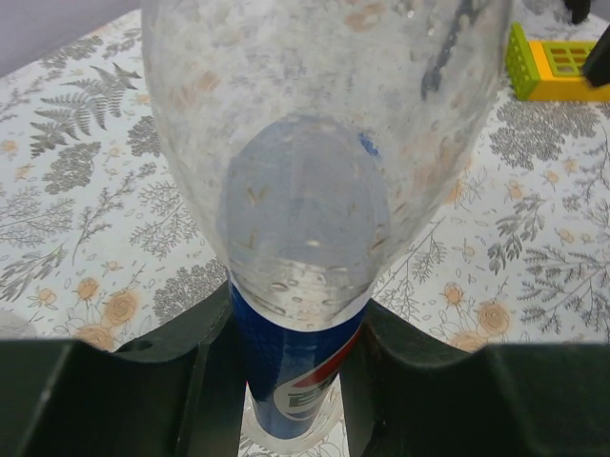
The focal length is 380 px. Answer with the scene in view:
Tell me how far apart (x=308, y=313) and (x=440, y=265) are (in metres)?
0.303

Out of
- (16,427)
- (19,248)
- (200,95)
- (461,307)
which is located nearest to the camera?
(16,427)

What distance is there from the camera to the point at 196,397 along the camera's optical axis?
0.068m

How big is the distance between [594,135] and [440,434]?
0.505 meters

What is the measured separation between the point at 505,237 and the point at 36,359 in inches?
15.74

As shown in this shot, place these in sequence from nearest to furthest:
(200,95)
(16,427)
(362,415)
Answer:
(16,427) → (200,95) → (362,415)

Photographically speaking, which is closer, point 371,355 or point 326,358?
point 371,355

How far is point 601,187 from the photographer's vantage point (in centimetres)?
38.6

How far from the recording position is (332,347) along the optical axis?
0.091 meters

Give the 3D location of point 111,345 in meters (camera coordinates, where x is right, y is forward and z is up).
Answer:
(-0.161, 0.321, -0.098)

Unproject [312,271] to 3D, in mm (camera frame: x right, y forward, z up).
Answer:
(3, 69, -7)

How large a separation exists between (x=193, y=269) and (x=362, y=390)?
29.2 cm

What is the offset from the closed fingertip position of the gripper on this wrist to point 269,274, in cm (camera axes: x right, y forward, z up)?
(-0.4, -7.9, 1.0)

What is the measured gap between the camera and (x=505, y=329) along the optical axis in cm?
32.4

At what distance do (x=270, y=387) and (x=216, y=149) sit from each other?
0.258 feet

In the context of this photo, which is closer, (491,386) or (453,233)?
(491,386)

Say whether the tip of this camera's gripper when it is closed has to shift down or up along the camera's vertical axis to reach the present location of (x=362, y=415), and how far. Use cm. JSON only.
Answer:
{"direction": "down", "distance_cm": 2.1}

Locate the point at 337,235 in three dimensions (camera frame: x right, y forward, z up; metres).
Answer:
(0.007, 0.064, -0.001)

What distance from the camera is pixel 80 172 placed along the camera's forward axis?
39.7cm

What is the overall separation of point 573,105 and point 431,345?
49.6 centimetres

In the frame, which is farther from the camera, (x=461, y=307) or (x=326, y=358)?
(x=461, y=307)

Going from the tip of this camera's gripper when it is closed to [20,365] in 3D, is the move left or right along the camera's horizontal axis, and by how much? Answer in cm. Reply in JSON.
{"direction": "left", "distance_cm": 2.3}

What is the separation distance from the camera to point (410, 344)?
0.076 m

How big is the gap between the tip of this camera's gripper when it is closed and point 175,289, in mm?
224

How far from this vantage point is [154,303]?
1.103 feet

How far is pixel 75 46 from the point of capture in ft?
1.584

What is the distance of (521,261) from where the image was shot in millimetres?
351
